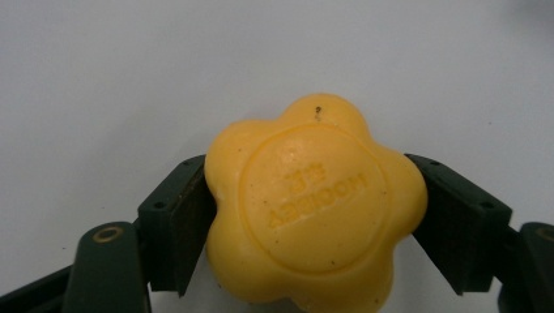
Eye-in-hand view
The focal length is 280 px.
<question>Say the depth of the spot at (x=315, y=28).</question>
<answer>roughly 13.0 cm</answer>
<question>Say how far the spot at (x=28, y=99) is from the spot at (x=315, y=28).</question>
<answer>roughly 12.8 cm</answer>
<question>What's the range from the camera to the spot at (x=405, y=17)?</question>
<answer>roughly 13.3 cm</answer>
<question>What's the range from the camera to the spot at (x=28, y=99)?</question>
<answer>roughly 11.9 cm</answer>
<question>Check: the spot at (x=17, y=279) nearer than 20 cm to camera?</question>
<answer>yep</answer>
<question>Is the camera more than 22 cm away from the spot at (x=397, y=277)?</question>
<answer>nope</answer>
